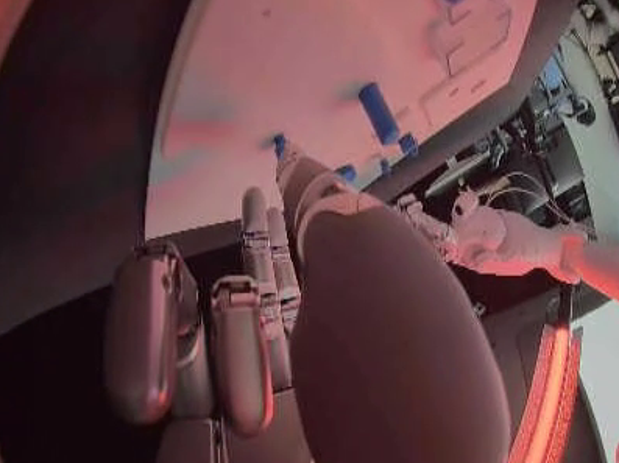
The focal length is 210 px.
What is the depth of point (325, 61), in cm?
10.3
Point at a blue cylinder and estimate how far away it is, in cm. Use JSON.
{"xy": [387, 130], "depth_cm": 13.0}
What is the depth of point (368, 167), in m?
0.332
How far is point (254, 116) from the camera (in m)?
0.115
